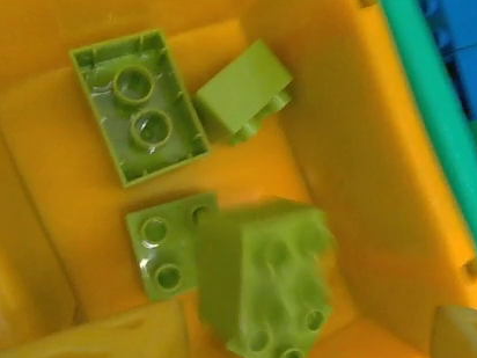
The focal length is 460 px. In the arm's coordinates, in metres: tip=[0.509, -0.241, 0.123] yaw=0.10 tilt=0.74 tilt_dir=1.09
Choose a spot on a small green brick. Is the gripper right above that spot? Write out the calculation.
Small green brick: at (163, 231)
Going straight down, the gripper lands at: (241, 296)
Gap right in the picture: about -0.017 m
Gap up in the picture: about 0.018 m
Picture right, in the arm's axes = (cos(yaw), sin(yaw)) = (cos(0.10), sin(0.10)) = (0.995, 0.100)
Picture up, in the arm's axes = (-sin(yaw), cos(yaw)) = (-0.100, 0.995)
Move = gap right * picture right + gap up * picture up = -0.017 * (0.995, 0.100) + 0.018 * (-0.100, 0.995) = (-0.019, 0.016) m
New position = tip + move = (0.509, -0.241) + (-0.019, 0.016) = (0.490, -0.225) m
Distance to move = sqrt((-0.019)^2 + 0.016^2) = 0.025 m
Lined up (within 0.02 m)? 0.025 >= 0.02, so no
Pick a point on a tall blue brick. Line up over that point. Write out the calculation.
Tall blue brick: at (464, 8)
Going straight down, the gripper lands at: (241, 296)
Gap right in the picture: about 0.105 m
Gap up in the picture: about 0.118 m
Picture right, in the arm's axes = (cos(yaw), sin(yaw)) = (cos(0.10), sin(0.10)) = (0.995, 0.100)
Picture up, in the arm's axes = (-sin(yaw), cos(yaw)) = (-0.100, 0.995)
Move = gap right * picture right + gap up * picture up = 0.105 * (0.995, 0.100) + 0.118 * (-0.100, 0.995) = (0.093, 0.128) m
New position = tip + move = (0.509, -0.241) + (0.093, 0.128) = (0.602, -0.113) m
Distance to move = sqrt(0.093^2 + 0.128^2) = 0.158 m
Lined up already (within 0.02 m)? 0.158 >= 0.02, so no
